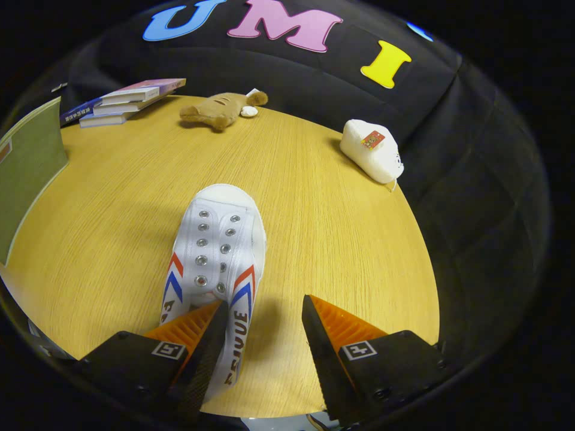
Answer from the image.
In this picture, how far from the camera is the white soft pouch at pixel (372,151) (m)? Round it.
0.38 m
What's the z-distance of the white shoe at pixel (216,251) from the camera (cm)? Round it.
15 cm
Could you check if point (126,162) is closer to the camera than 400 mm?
yep
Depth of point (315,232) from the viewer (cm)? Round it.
26 cm
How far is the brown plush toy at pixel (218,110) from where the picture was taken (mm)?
341 mm
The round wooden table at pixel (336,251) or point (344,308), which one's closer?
point (344,308)
